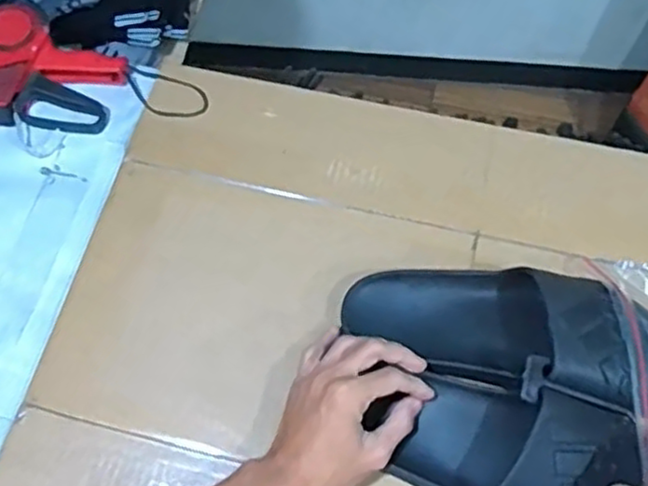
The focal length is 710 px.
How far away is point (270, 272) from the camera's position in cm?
66.4

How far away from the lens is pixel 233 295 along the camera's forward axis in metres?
0.659

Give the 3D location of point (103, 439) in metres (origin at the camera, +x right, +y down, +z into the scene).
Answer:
(-0.189, 0.168, 0.598)

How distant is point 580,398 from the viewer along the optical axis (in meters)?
0.545

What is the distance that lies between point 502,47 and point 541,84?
154 millimetres

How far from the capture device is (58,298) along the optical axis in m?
0.658

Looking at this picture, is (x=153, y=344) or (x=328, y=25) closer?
(x=153, y=344)

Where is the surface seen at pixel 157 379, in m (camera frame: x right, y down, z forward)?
(-0.149, 0.122, 0.628)

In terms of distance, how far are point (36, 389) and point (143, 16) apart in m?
0.476

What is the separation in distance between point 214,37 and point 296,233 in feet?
4.314

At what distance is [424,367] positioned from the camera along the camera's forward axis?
0.590 m

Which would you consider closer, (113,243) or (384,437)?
(384,437)

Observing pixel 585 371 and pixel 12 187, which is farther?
pixel 12 187

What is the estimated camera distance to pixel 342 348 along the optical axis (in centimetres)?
58.3

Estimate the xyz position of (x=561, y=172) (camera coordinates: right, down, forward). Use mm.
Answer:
(225, -67, 677)

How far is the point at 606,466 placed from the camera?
528 mm

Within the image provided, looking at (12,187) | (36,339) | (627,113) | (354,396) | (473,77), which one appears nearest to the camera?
(354,396)

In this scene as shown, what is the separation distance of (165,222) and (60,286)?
116mm

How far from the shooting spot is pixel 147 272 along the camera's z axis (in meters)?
0.664

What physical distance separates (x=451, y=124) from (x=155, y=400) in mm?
387

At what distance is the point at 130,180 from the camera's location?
27.22 inches

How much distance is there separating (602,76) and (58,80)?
1562 millimetres

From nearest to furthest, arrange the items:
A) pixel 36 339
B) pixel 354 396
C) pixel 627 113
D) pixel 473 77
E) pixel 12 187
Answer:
pixel 354 396 < pixel 36 339 < pixel 12 187 < pixel 627 113 < pixel 473 77
